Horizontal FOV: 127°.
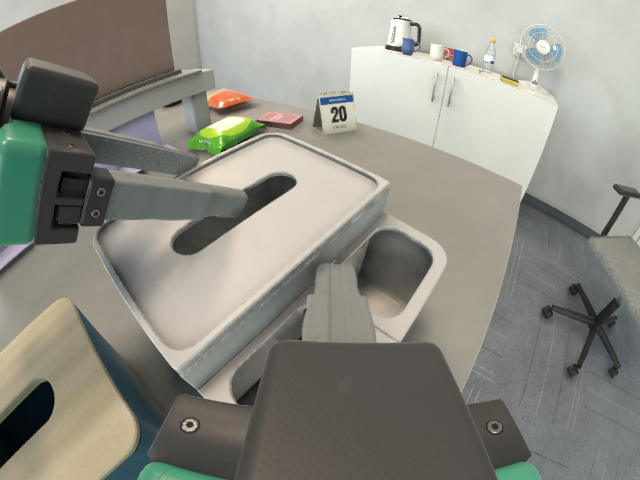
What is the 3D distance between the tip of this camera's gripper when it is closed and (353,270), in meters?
0.015

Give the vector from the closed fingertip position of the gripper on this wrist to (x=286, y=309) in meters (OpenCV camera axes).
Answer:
(-0.028, 0.017, -0.009)

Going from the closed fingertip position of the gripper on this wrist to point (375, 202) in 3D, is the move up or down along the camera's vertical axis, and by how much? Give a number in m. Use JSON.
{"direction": "up", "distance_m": 0.047}

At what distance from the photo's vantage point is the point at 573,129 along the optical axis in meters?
1.206

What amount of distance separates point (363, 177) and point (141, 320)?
0.173 meters

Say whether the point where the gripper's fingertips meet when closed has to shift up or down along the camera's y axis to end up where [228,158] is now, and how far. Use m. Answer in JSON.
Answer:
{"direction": "up", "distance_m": 0.087}

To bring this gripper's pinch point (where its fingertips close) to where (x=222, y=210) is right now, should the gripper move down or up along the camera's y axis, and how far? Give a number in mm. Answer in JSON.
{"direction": "up", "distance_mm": 39}

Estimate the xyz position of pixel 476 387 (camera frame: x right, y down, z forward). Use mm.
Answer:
(575, 542, 854)

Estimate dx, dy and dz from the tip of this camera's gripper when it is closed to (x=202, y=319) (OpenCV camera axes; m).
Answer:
(-0.064, 0.015, -0.044)

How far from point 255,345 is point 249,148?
16.1 cm

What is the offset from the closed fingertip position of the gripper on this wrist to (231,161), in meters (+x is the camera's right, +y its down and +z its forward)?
(-0.079, -0.084, 0.047)

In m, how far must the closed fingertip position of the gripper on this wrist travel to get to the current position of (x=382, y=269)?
0.099

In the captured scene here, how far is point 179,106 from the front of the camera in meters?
0.742

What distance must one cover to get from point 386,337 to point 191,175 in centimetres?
17.5

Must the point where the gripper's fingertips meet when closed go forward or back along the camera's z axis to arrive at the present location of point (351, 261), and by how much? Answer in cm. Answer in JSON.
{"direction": "forward", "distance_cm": 6.7}

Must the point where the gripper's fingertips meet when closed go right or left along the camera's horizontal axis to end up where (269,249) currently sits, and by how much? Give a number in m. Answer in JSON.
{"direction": "left", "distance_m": 0.037}

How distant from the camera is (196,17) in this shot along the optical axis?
2.591 meters

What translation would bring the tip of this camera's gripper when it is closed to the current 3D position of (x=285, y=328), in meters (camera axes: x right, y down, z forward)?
(-0.032, 0.039, 0.022)

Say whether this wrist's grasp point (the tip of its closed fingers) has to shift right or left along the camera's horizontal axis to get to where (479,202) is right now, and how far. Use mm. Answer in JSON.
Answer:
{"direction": "right", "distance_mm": 233}

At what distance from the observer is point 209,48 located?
2.797 meters
